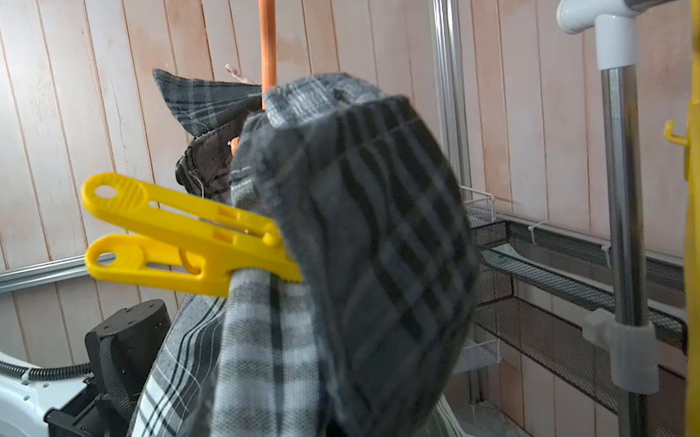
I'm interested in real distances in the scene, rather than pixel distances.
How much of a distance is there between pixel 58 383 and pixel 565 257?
2.092 feet

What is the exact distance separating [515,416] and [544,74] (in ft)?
2.014

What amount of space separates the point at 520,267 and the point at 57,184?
0.744 m

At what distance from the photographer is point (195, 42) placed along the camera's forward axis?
66.5 centimetres

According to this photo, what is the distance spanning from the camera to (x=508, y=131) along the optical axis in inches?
31.26

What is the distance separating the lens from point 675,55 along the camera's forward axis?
0.570 metres

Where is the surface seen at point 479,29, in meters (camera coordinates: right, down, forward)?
(0.219, -0.323, 0.795)

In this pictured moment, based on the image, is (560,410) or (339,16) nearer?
(339,16)

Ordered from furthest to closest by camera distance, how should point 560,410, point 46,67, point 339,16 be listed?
1. point 560,410
2. point 339,16
3. point 46,67

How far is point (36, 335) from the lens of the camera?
64.2 cm

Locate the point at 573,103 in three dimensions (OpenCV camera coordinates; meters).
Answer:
(0.308, -0.161, 0.682)

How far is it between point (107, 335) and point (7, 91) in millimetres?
545

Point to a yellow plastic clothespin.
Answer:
(186, 237)

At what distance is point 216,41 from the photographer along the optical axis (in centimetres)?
68.1

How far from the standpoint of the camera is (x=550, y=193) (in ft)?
2.473

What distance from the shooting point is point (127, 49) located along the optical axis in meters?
0.619

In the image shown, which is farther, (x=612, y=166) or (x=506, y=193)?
(x=506, y=193)

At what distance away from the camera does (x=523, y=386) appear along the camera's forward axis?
0.906 metres
